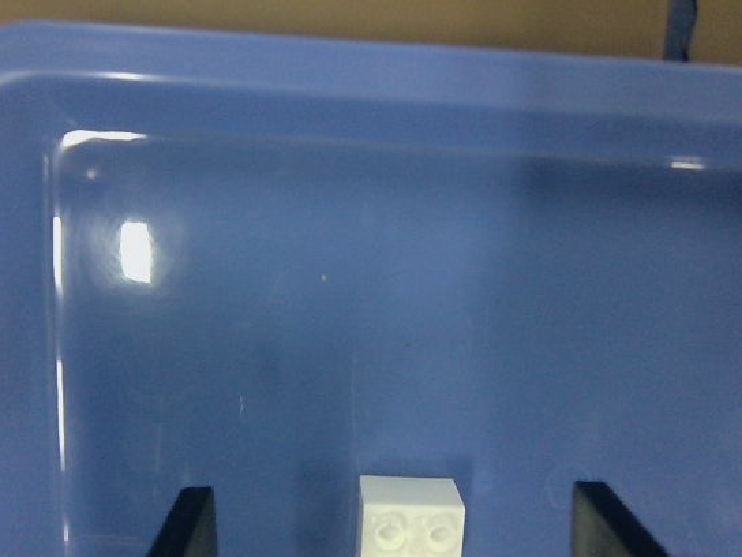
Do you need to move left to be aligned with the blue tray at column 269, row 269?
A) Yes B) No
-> A
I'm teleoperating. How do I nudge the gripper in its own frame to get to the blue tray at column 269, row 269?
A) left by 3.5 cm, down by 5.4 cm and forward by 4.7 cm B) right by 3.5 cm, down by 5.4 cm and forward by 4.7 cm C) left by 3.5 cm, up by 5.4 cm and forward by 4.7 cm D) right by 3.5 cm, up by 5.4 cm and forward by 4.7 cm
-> C
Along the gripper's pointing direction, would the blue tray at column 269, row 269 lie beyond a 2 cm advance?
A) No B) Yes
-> B
